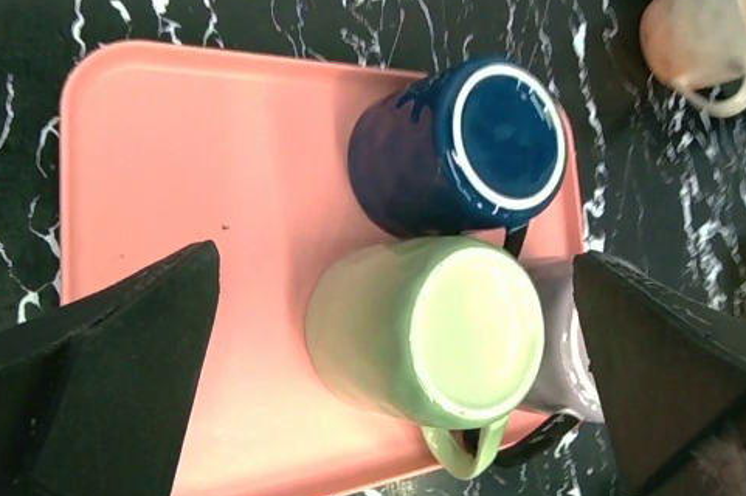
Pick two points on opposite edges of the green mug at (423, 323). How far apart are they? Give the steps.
True size ≈ 11.1 cm
Edges: (335, 261), (526, 395)
Apparent size = √((526 − 335)² + (395 − 261)²) = 233 px
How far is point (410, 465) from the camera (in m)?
0.319
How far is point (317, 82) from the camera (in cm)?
33.1
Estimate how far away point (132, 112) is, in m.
0.278
